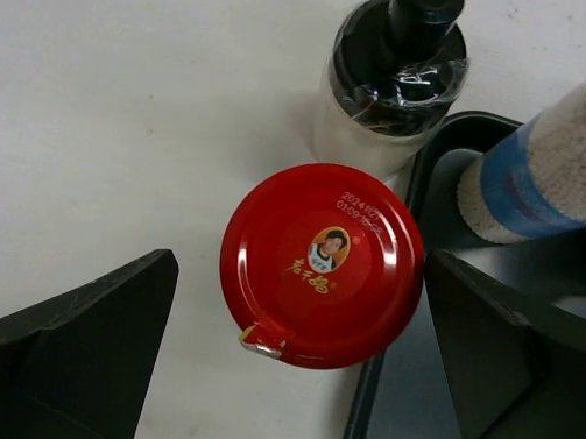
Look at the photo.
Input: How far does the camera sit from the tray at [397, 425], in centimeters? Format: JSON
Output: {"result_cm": 26.3}
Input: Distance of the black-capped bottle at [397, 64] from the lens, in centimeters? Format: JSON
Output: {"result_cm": 17.3}
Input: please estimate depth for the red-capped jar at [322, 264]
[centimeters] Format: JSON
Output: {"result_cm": 13.5}
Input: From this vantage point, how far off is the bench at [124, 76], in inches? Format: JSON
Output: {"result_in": 11.7}
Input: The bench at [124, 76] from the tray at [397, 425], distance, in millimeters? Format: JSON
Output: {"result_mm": 275}
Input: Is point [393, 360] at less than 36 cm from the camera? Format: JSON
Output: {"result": true}
